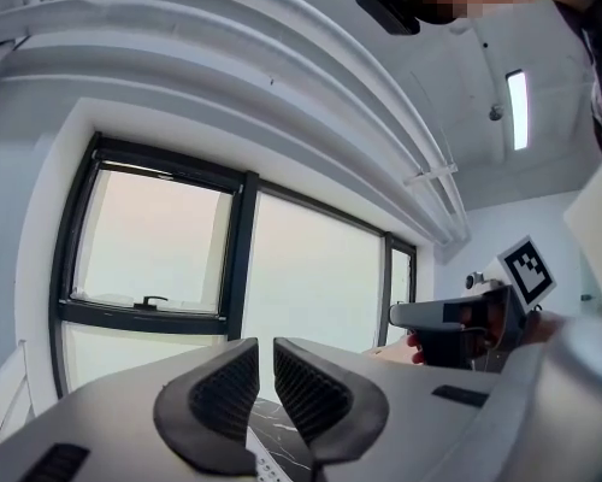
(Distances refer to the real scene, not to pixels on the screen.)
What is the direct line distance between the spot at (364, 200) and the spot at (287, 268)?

approx 73 centimetres

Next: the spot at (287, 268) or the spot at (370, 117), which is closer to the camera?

The spot at (370, 117) is nearer.

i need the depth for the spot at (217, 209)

Roughly 98 centimetres from the viewpoint.

